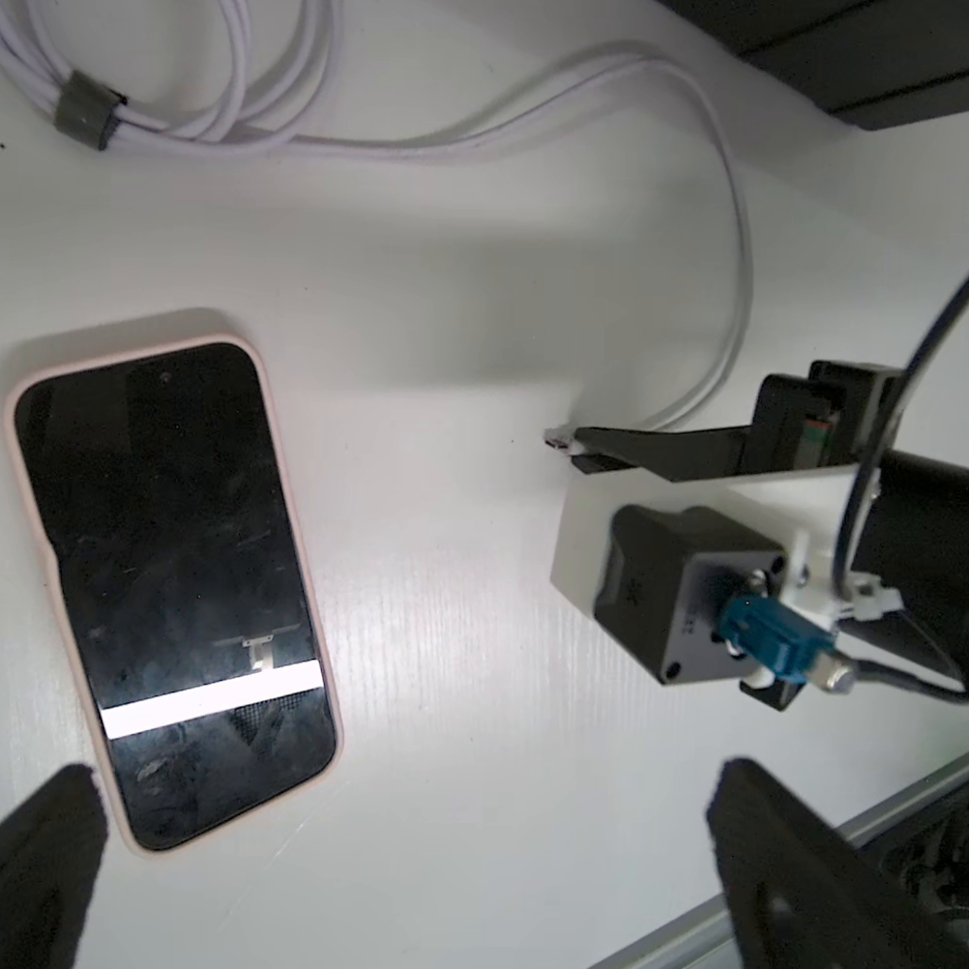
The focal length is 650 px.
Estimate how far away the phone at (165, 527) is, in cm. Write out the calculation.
Physical size ~ 14.5 cm
Edge pixels: (125, 361), (235, 818)
Size in pixels = sqrt((235 - 125)**2 + (818 - 361)**2) = 470 px
Distance from the camera = focal length * physical size / size in pixels = 650 * 14.5 / 470 = 20.1 cm
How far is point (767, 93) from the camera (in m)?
0.303
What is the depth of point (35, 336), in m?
0.187
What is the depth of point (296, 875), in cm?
23.8
